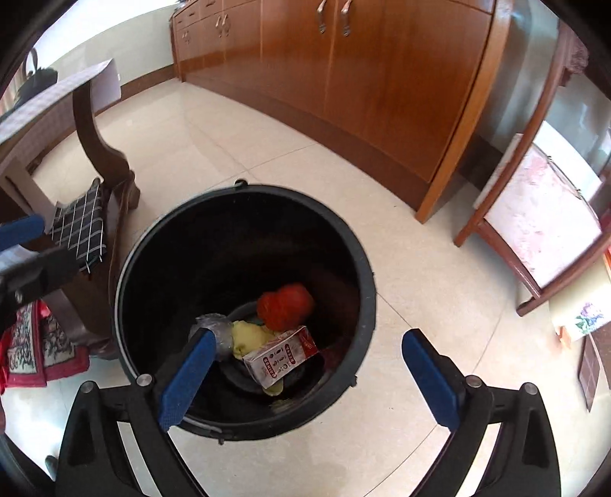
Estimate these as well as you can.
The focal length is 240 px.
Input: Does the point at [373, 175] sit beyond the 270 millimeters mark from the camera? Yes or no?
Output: yes
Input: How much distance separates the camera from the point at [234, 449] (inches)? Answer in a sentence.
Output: From where the picture was taken, the point at [234, 449] is about 11.2 inches away.
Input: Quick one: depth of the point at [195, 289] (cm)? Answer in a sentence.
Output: The point at [195, 289] lies at roughly 29.3 centimeters from the camera.
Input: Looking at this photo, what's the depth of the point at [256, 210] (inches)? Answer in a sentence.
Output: Seen from the camera, the point at [256, 210] lies at a depth of 10.2 inches.
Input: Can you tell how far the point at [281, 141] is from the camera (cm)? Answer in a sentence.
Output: The point at [281, 141] lies at roughly 73.6 centimeters from the camera.
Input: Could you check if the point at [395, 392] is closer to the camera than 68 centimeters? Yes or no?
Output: yes
